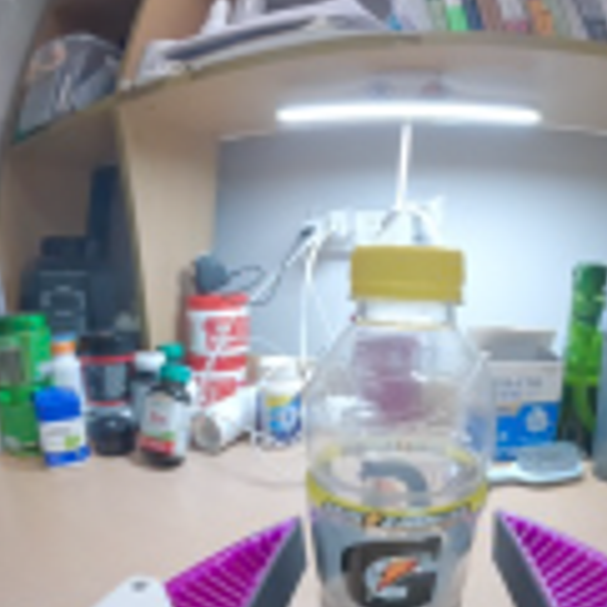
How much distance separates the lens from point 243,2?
0.59m

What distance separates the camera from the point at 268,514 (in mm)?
377

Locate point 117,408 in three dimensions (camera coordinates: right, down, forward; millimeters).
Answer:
(-273, 140, 577)

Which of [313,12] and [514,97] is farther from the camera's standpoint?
[514,97]

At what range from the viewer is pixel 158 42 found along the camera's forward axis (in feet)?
1.57

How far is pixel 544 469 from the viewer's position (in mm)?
413

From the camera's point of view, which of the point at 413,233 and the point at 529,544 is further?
the point at 413,233

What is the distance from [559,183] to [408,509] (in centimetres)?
72.9

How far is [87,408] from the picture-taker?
56.6 centimetres

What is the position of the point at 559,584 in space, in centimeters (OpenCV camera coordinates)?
(5.9, 6.8, 7.7)

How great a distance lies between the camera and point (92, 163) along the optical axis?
843 mm

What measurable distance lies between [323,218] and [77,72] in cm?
55.8

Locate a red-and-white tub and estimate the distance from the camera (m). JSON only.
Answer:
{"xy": [223, 333], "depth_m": 0.656}

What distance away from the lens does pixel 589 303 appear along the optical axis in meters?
0.46

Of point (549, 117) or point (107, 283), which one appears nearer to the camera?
point (549, 117)

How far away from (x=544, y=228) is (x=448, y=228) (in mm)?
169

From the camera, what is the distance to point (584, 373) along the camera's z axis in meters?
0.46

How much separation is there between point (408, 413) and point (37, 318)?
54.4 centimetres
